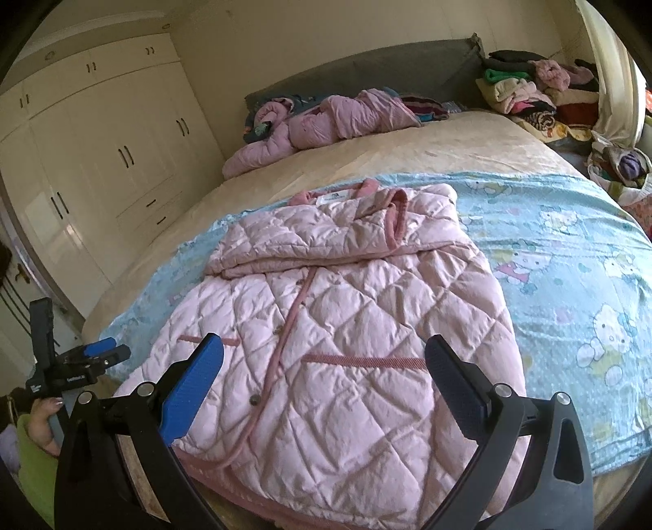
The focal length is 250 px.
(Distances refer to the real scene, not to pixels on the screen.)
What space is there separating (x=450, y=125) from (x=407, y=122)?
0.783ft

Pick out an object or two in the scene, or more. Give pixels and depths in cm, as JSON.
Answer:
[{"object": "grey headboard", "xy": [367, 69], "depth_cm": 149.3}]

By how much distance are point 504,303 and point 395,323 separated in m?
0.130

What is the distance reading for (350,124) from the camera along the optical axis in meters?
1.249

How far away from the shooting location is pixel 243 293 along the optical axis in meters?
0.404

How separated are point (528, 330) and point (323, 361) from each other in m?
0.236

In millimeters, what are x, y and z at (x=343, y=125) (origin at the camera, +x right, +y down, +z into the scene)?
(110, -804, 1259)

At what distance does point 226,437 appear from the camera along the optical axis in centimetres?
21.5

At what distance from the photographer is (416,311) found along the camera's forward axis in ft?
0.858

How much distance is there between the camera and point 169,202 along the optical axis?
2066 millimetres

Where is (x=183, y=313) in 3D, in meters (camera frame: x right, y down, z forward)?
(-0.261, 0.086, 0.408)

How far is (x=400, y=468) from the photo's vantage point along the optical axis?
0.142m

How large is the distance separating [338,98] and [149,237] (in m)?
1.942

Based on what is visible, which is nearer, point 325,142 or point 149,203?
point 325,142

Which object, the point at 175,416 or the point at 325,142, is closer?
the point at 175,416

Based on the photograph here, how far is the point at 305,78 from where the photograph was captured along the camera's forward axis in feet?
5.569

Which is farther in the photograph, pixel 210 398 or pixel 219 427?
pixel 210 398

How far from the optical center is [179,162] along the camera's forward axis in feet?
6.977
